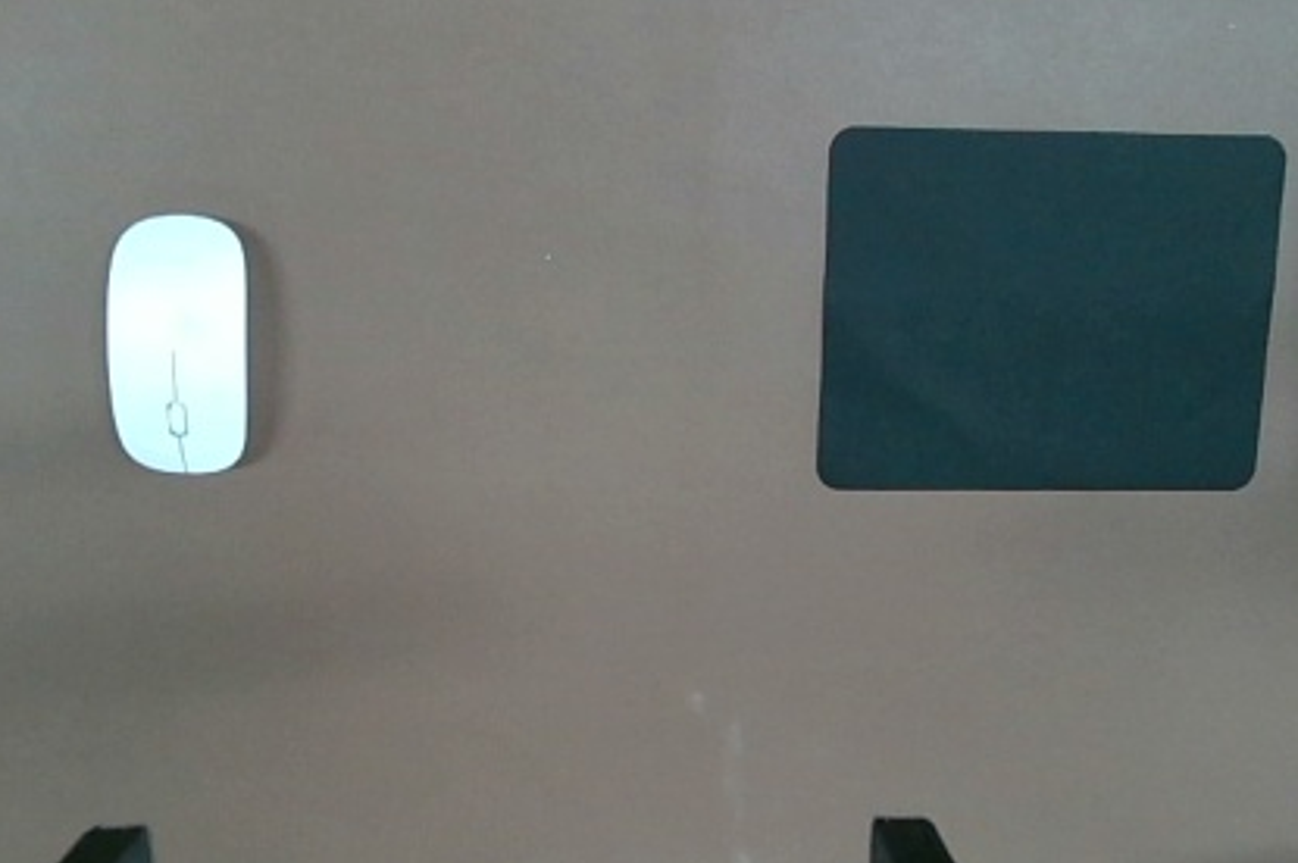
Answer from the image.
> Looking at this picture, how long is the mouse located at 179,286? No need to be exact.
11 cm
> is the mouse located at 179,286 over 10 cm wide
no
